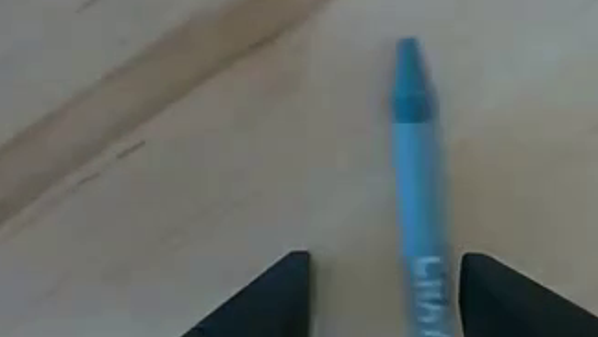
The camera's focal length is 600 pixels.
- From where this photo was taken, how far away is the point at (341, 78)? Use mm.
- It's about 106 mm away.
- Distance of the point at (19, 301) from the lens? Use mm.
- The camera is 107 mm from the point at (19, 301).
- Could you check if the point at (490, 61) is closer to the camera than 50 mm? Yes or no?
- No
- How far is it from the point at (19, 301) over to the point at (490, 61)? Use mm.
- 95 mm or so.
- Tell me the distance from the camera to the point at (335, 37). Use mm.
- 104 mm.
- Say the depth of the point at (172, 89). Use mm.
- Looks like 103 mm.
